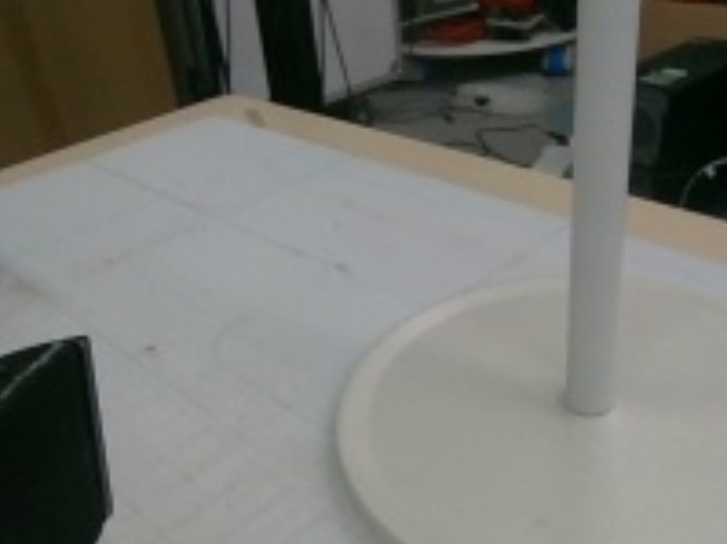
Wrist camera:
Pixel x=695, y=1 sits 2769 millimeters from the camera.
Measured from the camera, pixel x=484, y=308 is 389 millimeters away.
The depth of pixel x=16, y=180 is 688 millimeters.
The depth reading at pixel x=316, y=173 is 602 millimeters.
